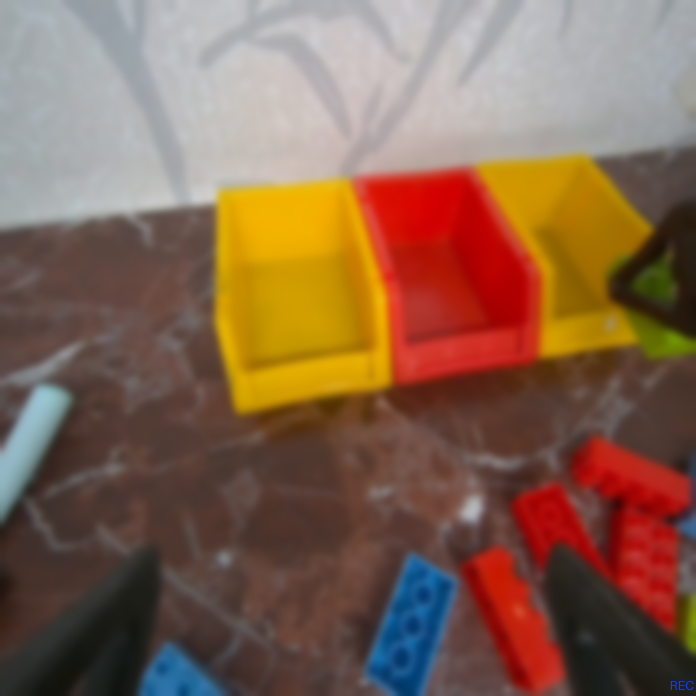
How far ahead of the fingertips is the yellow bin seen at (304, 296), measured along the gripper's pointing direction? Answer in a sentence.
I'd say 29.6 centimeters.

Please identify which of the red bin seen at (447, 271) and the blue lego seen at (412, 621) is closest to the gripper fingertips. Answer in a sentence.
Closer one's the blue lego.

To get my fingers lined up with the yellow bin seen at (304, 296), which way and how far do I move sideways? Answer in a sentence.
My estimate is 4.5 centimeters left.

